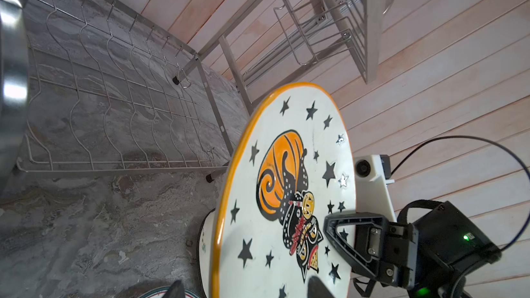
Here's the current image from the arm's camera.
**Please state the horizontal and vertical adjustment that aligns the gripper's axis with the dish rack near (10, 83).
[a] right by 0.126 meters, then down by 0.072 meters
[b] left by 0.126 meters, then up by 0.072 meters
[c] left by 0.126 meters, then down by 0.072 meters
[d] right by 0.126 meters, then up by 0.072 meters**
[b]

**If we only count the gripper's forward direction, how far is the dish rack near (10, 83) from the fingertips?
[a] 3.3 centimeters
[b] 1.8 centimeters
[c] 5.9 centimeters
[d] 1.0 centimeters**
[c]

